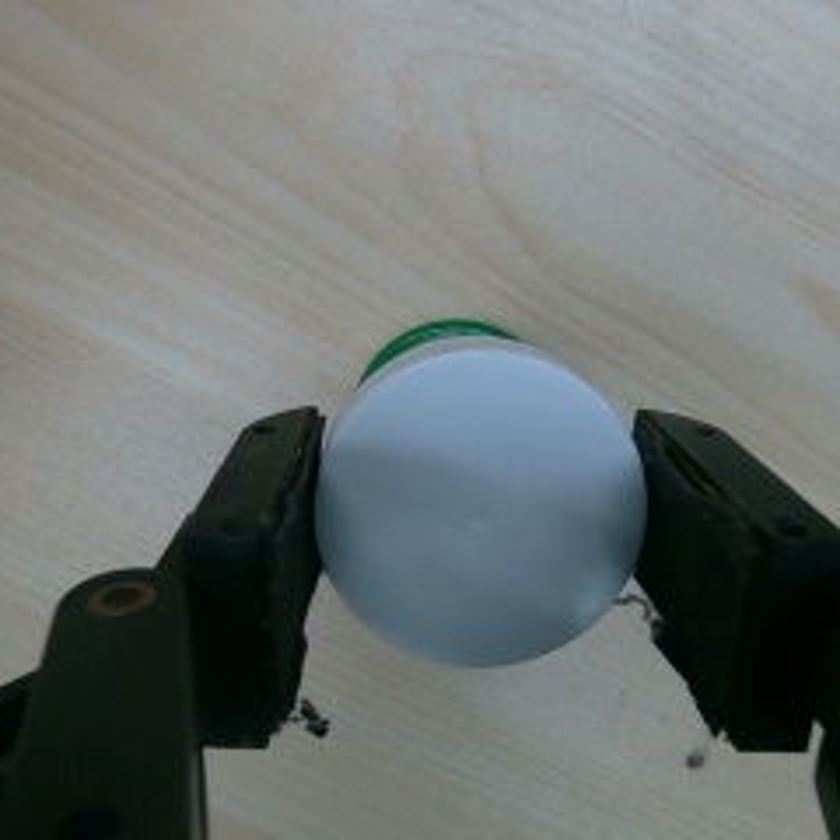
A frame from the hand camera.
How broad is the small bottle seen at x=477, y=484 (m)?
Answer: Approximately 0.037 m.
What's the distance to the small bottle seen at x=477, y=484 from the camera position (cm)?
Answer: Roughly 8.3 cm from the viewpoint.
